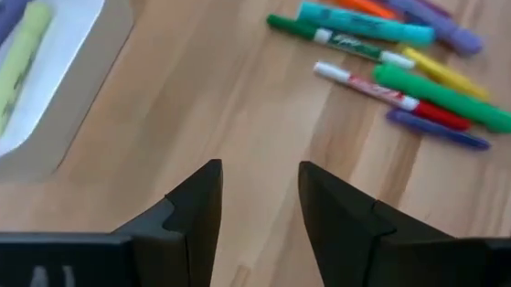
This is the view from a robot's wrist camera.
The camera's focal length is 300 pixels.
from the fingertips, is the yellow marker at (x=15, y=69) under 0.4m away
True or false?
true

